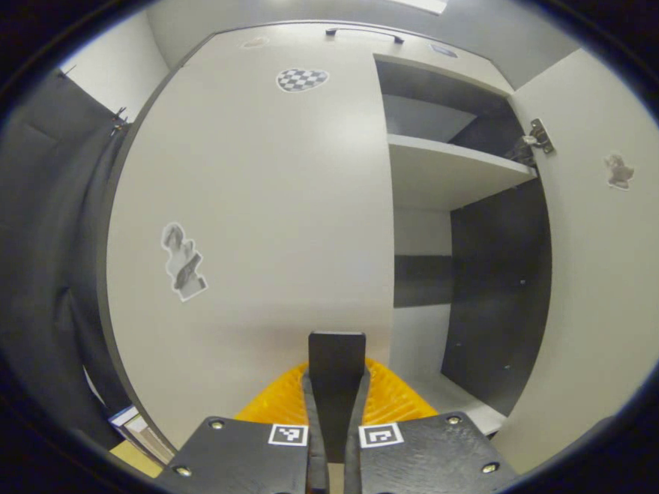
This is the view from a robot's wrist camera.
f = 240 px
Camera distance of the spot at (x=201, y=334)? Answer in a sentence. The camera is separated from the spot at (x=201, y=334) by 16 cm.
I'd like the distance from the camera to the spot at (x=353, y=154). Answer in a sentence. The distance between the lens and the spot at (x=353, y=154) is 18 cm.
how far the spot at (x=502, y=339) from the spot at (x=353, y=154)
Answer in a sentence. The distance of the spot at (x=502, y=339) from the spot at (x=353, y=154) is about 38 cm.
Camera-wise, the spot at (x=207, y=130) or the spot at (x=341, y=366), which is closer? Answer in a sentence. The nearer to the camera, of the spot at (x=207, y=130) and the spot at (x=341, y=366), is the spot at (x=341, y=366).
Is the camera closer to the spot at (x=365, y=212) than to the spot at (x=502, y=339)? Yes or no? Yes
